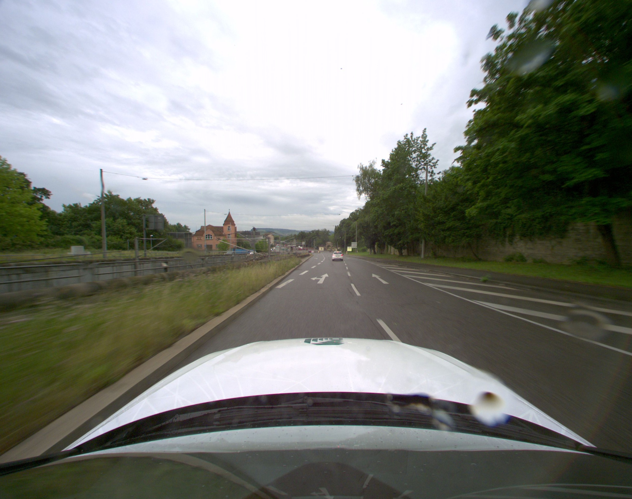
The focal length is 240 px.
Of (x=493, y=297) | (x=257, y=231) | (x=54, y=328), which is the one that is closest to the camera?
(x=54, y=328)

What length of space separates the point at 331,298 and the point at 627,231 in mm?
15451

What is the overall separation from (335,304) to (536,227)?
1747cm

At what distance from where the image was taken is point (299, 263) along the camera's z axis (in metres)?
27.8

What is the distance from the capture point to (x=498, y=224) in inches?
776

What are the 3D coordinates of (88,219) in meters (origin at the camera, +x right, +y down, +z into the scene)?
(-51.54, -6.24, 52.54)

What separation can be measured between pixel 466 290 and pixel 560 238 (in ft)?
37.5

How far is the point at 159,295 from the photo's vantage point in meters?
5.17

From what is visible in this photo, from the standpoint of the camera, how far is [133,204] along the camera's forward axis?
61972mm

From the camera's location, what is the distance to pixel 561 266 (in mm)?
13522

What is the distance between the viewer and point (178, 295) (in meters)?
5.81

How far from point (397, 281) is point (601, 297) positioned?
262 inches

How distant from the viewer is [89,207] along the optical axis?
57.6 metres

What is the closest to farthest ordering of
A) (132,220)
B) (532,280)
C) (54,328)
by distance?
(54,328)
(532,280)
(132,220)

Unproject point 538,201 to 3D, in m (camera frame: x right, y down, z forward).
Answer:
(17.09, -3.61, 18.58)

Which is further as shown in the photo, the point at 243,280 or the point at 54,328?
the point at 243,280

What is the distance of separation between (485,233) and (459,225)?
3.59 m

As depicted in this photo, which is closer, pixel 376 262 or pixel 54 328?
pixel 54 328

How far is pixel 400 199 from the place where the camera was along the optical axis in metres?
36.4

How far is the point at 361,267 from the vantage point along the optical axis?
22.3 m

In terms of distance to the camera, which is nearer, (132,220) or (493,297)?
(493,297)

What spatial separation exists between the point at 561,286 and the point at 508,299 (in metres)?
3.33

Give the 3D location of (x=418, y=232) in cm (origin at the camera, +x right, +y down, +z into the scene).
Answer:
(1226, -196, 2960)
